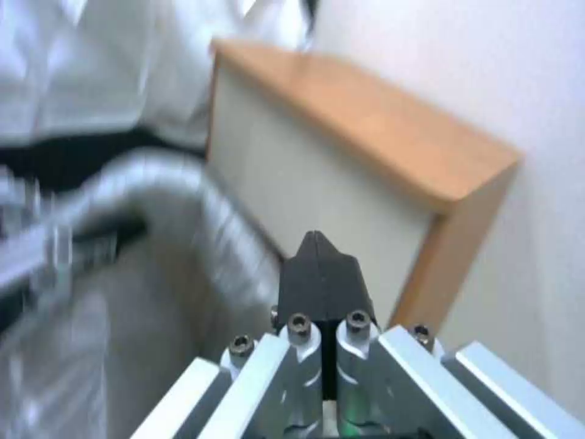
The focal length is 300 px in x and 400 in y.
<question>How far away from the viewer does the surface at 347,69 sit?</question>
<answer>approx. 569 mm</answer>
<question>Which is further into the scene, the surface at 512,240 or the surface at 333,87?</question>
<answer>the surface at 512,240</answer>
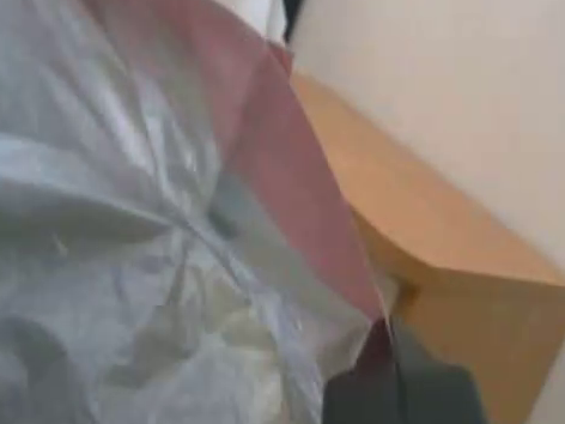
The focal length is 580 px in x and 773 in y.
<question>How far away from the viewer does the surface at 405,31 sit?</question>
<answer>approx. 724 mm</answer>
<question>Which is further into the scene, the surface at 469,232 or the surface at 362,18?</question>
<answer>the surface at 362,18</answer>
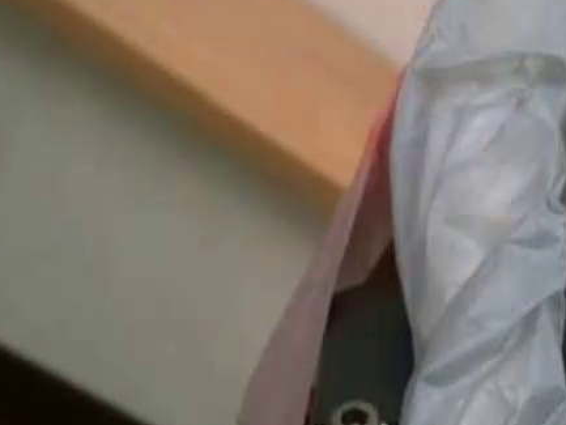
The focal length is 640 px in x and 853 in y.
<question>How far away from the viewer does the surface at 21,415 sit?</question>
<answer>approx. 633 mm</answer>
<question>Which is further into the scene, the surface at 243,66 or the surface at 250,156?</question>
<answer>the surface at 243,66</answer>
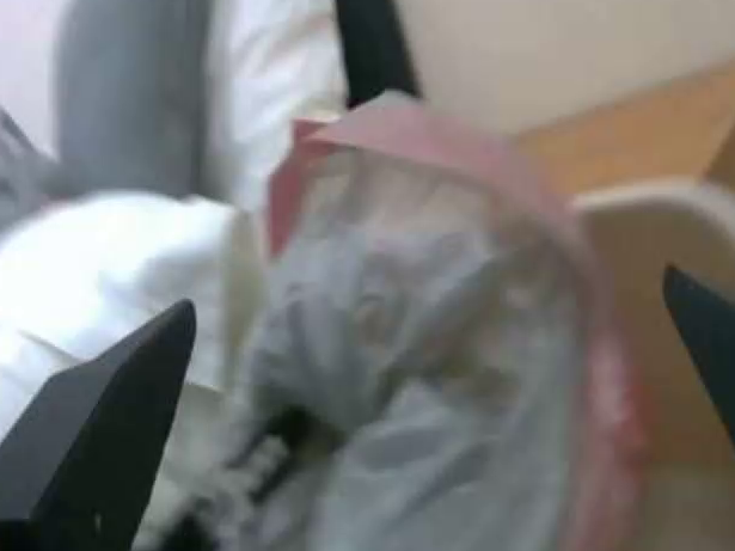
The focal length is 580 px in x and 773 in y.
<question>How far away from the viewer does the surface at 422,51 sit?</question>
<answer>approx. 879 mm</answer>
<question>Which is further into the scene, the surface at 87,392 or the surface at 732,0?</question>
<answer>the surface at 732,0</answer>
